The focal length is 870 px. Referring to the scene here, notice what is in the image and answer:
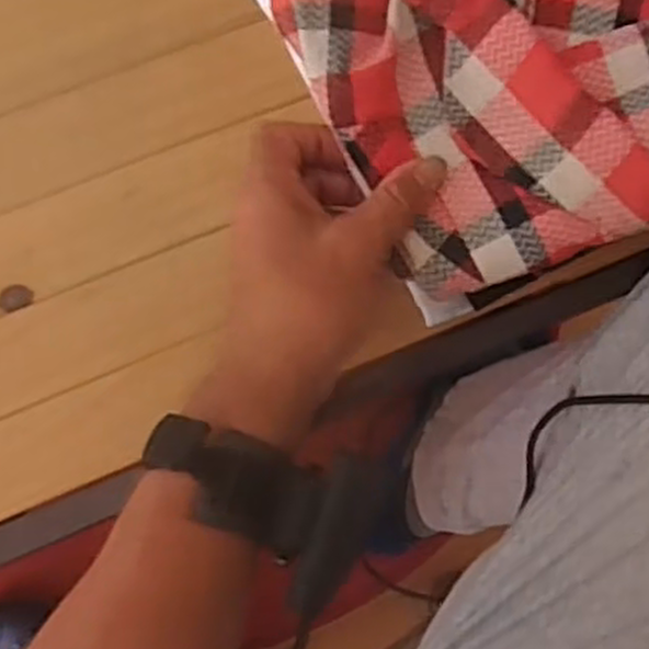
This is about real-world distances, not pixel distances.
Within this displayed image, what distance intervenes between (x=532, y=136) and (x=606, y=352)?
0.13m

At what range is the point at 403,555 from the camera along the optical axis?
0.78 metres

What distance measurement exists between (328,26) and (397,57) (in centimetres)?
3.6

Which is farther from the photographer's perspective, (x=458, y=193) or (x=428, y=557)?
(x=428, y=557)

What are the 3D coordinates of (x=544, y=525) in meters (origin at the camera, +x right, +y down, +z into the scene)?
(0.119, 0.109, 0.452)

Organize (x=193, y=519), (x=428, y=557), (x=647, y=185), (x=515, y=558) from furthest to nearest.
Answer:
(x=428, y=557)
(x=515, y=558)
(x=647, y=185)
(x=193, y=519)

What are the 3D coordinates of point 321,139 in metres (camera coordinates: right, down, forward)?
(0.001, -0.087, 0.428)

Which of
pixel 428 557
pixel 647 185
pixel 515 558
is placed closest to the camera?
pixel 647 185

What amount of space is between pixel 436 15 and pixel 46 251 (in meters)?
0.24

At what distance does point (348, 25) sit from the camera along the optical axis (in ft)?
1.32

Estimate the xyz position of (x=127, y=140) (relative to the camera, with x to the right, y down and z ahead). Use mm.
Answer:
(-102, -97, 500)

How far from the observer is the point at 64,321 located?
494mm

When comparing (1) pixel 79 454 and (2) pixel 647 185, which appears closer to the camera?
(2) pixel 647 185

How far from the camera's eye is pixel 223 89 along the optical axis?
0.50 m

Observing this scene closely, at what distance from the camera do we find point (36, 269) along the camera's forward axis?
0.49m

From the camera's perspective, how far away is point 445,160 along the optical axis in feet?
1.36

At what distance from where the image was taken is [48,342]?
491 millimetres

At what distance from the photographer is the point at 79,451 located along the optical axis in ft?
1.64

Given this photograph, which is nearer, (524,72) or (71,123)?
(524,72)

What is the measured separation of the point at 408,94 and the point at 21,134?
0.21 m

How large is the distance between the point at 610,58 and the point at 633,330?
14.1 cm

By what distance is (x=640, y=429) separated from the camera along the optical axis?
0.43 meters

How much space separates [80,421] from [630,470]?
29.6 centimetres
